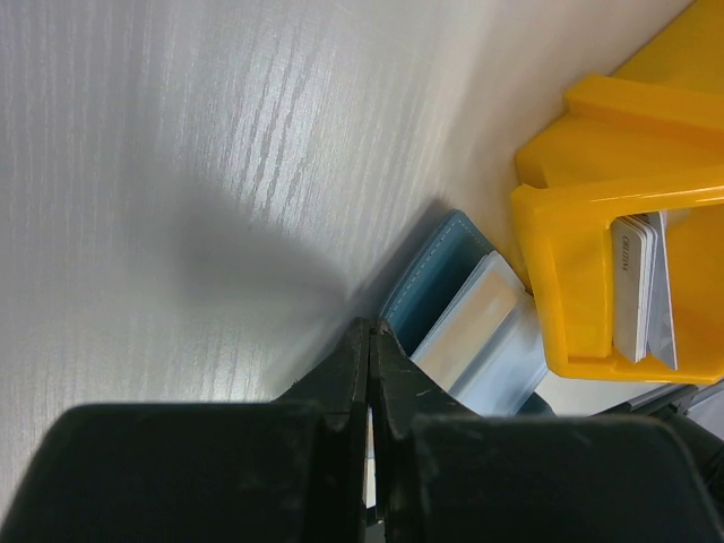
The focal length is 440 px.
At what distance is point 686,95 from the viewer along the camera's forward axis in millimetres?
135

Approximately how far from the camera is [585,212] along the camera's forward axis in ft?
0.42

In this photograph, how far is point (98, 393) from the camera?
4.72 inches

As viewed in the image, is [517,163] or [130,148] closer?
[130,148]

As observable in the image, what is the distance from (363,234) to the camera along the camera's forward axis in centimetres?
14.5

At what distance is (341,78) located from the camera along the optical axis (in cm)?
11.5

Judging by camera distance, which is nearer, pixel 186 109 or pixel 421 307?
pixel 186 109

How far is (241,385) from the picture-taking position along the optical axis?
0.15 m

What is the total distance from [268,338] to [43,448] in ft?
0.36

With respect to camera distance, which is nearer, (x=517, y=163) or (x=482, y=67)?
(x=482, y=67)

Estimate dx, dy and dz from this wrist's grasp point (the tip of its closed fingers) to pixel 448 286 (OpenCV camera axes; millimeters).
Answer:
(29, -14, 12)

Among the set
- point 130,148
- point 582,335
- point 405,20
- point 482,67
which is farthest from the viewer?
point 582,335

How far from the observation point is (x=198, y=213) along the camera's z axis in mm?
112

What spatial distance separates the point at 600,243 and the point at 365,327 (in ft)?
0.25

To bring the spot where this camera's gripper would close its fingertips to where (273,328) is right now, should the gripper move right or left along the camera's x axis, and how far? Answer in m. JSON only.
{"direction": "left", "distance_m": 0.031}

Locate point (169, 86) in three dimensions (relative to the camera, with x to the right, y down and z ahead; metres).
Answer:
(-0.043, -0.040, 0.095)

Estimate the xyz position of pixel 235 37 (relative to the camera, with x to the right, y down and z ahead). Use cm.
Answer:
(-2.9, -5.2, 9.8)

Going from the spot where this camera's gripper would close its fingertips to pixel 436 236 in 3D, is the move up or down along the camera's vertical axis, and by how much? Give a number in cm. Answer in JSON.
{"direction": "up", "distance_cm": 3.2}

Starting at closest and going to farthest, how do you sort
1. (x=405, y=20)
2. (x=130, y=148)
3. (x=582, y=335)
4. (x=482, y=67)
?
(x=130, y=148) → (x=405, y=20) → (x=482, y=67) → (x=582, y=335)

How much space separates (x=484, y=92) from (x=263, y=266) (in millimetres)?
91

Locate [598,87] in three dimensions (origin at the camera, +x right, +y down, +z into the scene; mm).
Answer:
(83, -66, 157)

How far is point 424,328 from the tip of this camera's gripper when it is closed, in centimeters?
2.3

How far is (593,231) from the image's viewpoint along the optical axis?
13.4cm

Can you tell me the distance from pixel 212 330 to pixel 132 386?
0.086 feet

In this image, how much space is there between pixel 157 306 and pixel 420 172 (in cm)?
8.9

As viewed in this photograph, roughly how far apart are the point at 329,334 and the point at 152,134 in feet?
0.29

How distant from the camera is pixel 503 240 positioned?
0.616 feet
